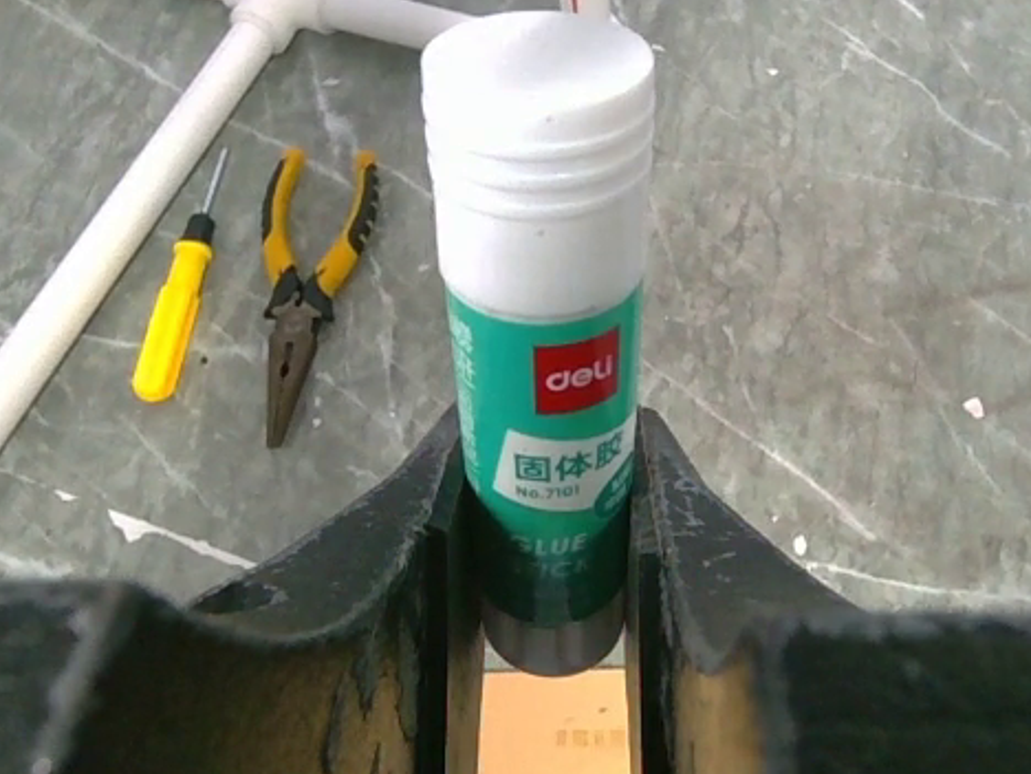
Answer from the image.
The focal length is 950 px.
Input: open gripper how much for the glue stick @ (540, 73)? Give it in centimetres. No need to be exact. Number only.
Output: 2
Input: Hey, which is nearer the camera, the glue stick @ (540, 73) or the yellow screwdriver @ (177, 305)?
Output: glue stick
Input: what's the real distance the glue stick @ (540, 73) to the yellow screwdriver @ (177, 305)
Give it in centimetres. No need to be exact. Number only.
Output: 43
